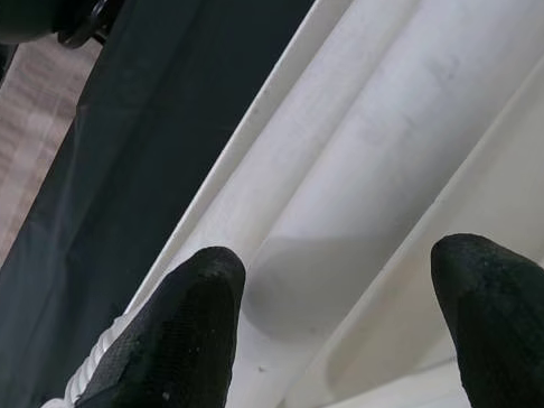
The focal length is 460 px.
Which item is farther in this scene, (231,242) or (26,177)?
(26,177)

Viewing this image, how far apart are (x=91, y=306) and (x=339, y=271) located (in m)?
0.22

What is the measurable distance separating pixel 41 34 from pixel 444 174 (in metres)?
0.81

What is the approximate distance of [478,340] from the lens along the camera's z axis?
0.237 feet

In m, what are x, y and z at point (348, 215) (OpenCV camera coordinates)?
(0.017, 0.003, 0.097)

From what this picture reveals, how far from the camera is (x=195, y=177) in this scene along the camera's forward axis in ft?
0.79

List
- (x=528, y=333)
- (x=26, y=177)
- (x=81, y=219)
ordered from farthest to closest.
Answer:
(x=26, y=177), (x=81, y=219), (x=528, y=333)

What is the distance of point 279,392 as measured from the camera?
0.11 meters

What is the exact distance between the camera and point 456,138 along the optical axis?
0.09 metres

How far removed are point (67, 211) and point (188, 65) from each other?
156 mm

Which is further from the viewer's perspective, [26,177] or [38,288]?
[26,177]

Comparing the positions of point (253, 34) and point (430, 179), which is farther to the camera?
point (253, 34)

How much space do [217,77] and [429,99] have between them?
195mm

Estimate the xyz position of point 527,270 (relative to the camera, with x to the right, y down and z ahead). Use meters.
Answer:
(0.042, 0.011, 0.072)

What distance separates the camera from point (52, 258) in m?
0.36

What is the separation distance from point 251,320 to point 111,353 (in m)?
0.04

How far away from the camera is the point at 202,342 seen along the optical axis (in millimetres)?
73

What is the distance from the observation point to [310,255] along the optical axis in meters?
0.10

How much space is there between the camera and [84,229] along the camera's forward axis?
330mm

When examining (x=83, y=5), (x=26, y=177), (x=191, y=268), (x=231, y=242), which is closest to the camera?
(x=191, y=268)

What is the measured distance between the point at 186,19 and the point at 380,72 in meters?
0.27

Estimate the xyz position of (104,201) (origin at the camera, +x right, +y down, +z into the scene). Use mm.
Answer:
(-114, -2, 321)

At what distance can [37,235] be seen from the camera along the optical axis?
40.2 centimetres
